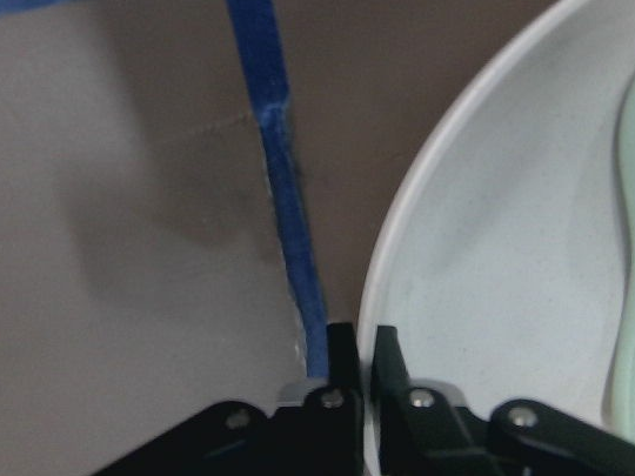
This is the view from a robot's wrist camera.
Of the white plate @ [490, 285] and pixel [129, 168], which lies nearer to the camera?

Pixel [129, 168]

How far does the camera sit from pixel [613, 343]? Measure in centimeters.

Approximately 20.1 cm

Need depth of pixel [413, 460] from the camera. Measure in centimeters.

Approximately 10.1 cm

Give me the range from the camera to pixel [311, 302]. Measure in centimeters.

Approximately 16.7 cm

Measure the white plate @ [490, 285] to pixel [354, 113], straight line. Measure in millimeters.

Approximately 74 mm

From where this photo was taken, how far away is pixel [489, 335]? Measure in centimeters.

Approximately 18.3 cm

